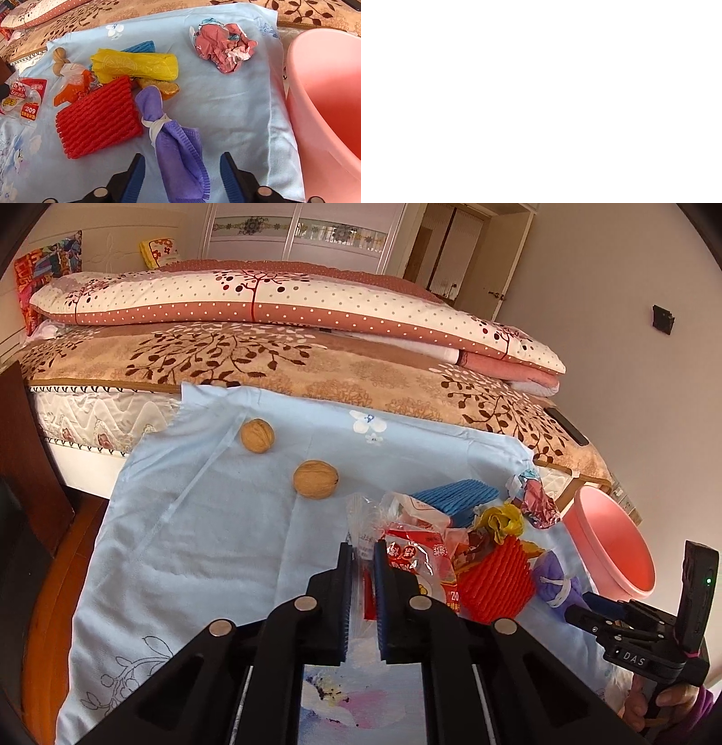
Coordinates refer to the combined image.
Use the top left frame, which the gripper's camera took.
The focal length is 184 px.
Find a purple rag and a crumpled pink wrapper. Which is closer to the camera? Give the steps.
Purple rag: at (177, 146), depth ≈ 12.4 cm
Crumpled pink wrapper: at (222, 47), depth ≈ 18.9 cm
Depths: 12.4 < 18.9
Answer: purple rag
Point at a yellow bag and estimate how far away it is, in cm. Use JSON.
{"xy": [136, 65], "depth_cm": 17.9}
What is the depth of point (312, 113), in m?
0.108
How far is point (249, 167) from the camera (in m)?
0.127
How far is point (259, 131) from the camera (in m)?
0.142
